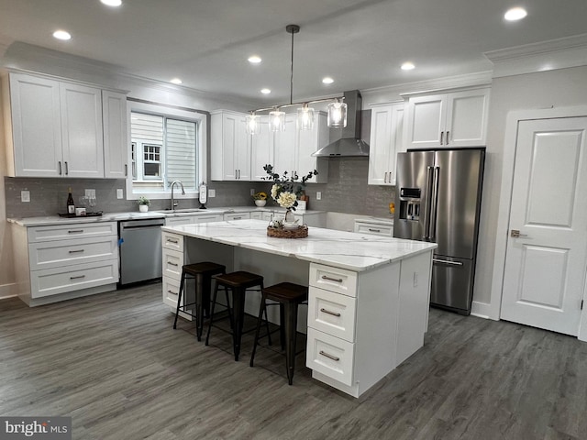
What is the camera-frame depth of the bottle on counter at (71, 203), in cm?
425.4
